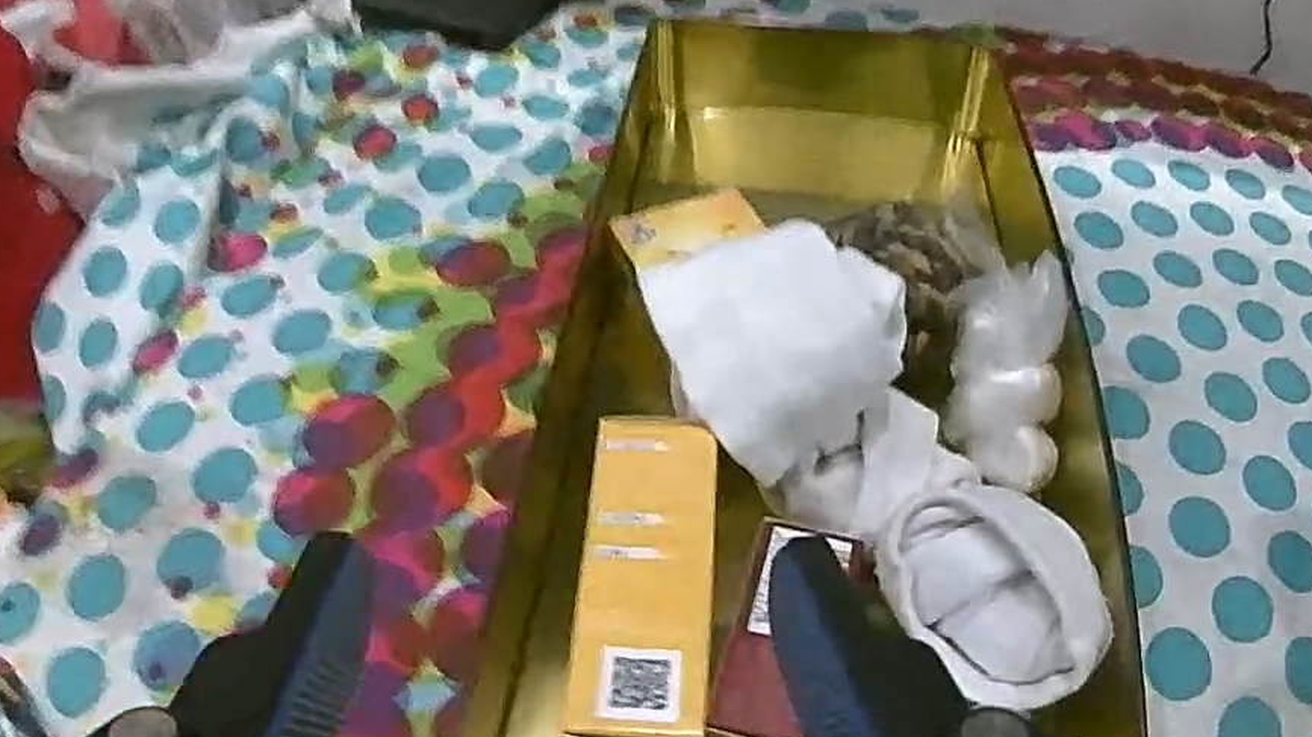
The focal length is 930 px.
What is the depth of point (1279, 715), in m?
0.197
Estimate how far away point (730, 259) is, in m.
0.243
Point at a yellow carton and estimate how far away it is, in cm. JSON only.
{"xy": [637, 681], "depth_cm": 18.3}
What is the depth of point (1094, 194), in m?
0.370
